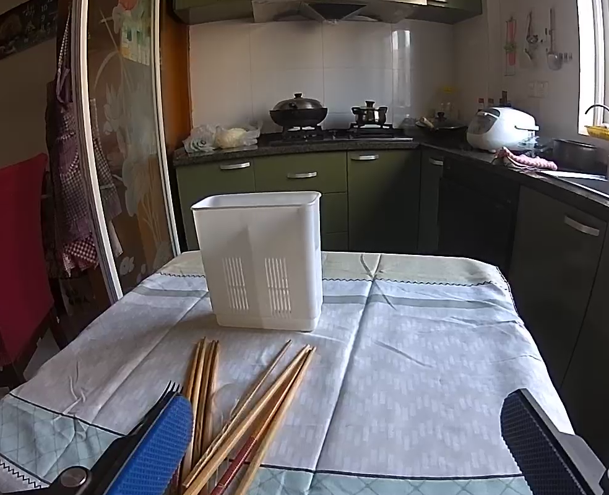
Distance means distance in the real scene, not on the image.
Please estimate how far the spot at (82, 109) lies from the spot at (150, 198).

~0.69 meters

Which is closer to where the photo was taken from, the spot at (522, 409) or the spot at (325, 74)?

the spot at (522, 409)

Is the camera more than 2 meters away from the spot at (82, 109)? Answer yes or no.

no

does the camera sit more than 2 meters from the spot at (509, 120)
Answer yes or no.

no

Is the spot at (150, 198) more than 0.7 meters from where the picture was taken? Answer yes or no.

yes

